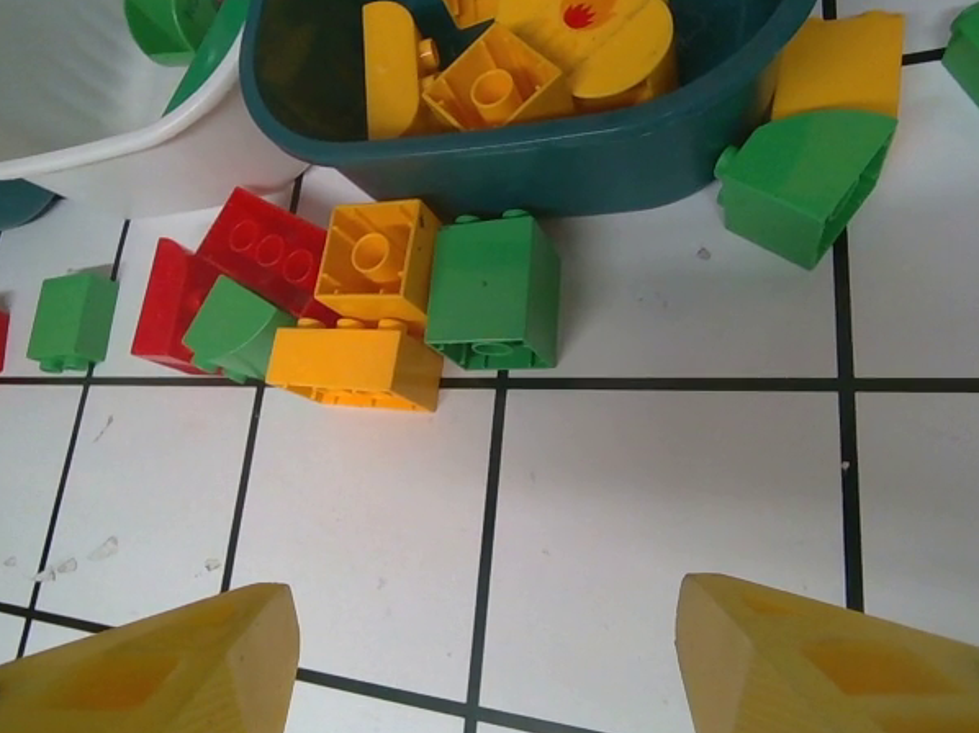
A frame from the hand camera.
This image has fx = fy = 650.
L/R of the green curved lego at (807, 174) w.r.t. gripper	Right
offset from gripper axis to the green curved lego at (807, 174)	Right: 3 in and up: 2 in
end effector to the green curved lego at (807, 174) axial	4 in
